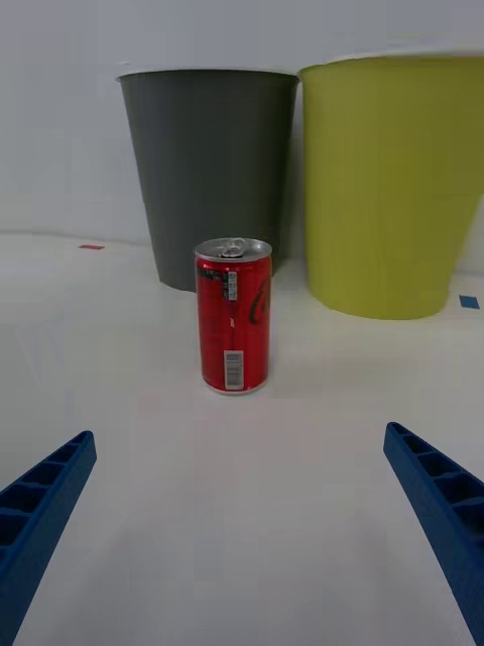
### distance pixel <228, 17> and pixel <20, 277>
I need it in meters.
About 0.434 meters

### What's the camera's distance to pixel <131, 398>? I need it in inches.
About 11.5 inches

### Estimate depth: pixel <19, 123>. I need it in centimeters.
About 65.2 centimeters

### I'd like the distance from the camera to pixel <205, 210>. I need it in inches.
About 16.8 inches

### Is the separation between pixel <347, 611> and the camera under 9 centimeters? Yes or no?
No

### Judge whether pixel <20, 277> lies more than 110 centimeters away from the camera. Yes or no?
No

